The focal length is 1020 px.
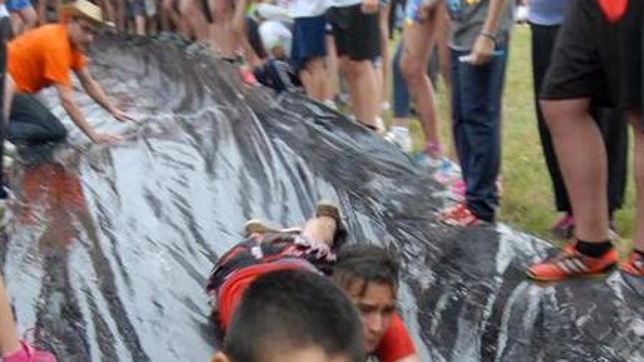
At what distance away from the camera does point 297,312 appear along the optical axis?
1483mm

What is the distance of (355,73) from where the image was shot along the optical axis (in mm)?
5636

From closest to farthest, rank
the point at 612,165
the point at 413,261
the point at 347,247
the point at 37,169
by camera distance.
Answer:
the point at 347,247
the point at 413,261
the point at 612,165
the point at 37,169

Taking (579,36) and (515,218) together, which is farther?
(515,218)

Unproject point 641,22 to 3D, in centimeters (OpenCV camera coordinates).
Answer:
(92, -46, 290)

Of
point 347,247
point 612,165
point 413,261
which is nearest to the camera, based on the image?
point 347,247

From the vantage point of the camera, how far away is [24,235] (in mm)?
3669

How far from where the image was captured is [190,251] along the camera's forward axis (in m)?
3.43

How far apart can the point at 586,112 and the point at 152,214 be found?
1616mm

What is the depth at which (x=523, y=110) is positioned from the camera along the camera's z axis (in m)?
7.11

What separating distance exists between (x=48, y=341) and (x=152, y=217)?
983 mm

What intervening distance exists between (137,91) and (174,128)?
5.76 feet

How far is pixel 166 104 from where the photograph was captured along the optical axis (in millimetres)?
6128

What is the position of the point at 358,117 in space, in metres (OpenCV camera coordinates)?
(0.21, -0.35, 5.74)

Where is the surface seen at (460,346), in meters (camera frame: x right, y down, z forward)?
(0.37, 0.44, 2.72)

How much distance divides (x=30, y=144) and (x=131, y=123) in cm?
60

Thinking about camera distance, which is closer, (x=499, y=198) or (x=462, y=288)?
(x=462, y=288)

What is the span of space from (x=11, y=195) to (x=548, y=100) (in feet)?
7.72

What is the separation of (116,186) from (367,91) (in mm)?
1862

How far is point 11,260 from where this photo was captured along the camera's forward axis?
3446 mm

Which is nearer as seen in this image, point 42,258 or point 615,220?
point 42,258

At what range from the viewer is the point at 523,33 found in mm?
13031

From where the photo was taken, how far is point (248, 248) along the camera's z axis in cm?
287
